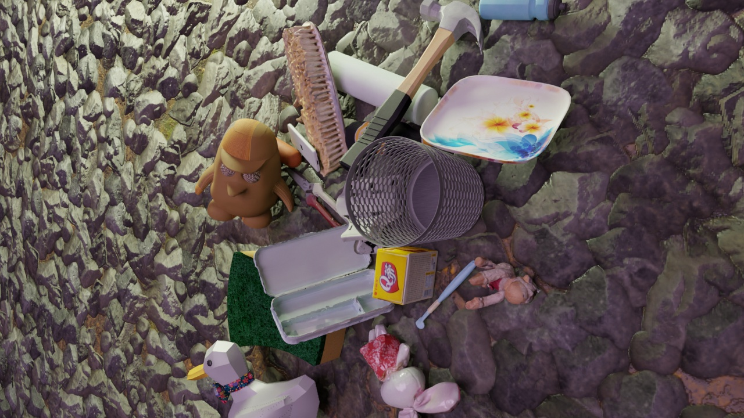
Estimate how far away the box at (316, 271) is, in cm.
92.4
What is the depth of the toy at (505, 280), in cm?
81.3
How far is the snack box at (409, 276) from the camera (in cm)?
88.0
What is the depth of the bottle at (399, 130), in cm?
92.2
